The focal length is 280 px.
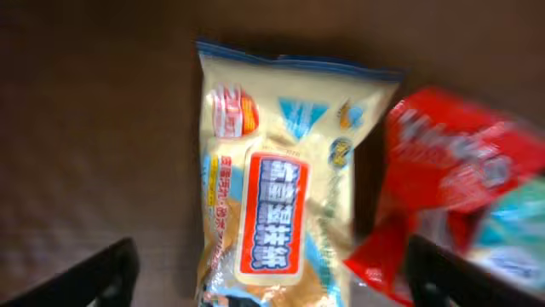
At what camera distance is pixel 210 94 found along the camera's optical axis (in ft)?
0.62

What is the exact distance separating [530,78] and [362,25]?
0.14 m

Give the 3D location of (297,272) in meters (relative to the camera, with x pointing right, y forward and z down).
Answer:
(0.018, 0.202, 0.086)

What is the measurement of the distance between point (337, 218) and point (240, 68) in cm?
12.8

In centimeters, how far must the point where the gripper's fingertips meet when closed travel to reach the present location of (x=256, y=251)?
10.7

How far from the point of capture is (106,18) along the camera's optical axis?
0.701ft

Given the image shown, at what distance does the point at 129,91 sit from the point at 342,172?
7.05 inches

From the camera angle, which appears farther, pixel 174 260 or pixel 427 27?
pixel 174 260

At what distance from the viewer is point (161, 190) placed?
0.756ft

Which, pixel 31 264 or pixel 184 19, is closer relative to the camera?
pixel 184 19

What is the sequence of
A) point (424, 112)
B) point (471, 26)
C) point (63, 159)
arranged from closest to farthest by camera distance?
1. point (424, 112)
2. point (471, 26)
3. point (63, 159)

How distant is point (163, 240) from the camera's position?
0.775 feet

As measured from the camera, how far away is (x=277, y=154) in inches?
7.49

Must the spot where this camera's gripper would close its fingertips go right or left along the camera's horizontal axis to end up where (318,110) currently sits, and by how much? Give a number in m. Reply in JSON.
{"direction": "right", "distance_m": 0.032}

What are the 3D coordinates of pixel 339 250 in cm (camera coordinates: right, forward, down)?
(4.9, 20.6, 7.2)

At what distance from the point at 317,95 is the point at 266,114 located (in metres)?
0.04

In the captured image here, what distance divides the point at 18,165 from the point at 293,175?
233 mm

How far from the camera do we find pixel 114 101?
8.74 inches

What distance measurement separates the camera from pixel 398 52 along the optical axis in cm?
21.0

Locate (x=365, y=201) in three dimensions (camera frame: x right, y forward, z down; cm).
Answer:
(7.6, 22.6, 3.9)

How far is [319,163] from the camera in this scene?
0.20m

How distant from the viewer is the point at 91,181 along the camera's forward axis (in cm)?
23.1

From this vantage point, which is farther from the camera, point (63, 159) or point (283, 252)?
point (63, 159)

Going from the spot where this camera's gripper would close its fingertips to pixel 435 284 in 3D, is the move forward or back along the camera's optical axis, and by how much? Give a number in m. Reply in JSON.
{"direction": "back", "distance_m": 0.020}

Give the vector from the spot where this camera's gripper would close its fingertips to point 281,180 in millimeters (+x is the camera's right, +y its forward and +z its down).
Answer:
(7, 97, -16)

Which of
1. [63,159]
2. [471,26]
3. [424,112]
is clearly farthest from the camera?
[63,159]

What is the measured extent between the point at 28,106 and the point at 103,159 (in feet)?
0.24
